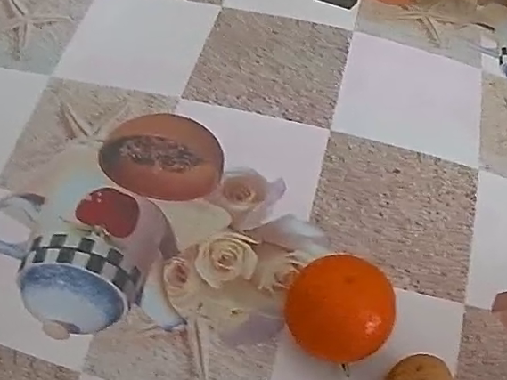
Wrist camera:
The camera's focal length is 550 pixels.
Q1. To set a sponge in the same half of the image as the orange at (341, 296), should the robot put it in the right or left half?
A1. Right

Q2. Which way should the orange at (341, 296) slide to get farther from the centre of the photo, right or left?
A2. Right

